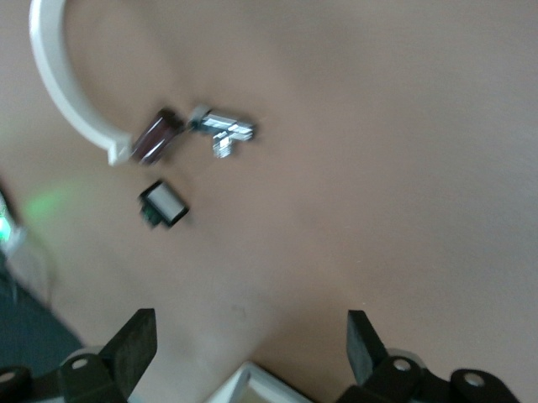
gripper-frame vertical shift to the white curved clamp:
0.161m up.
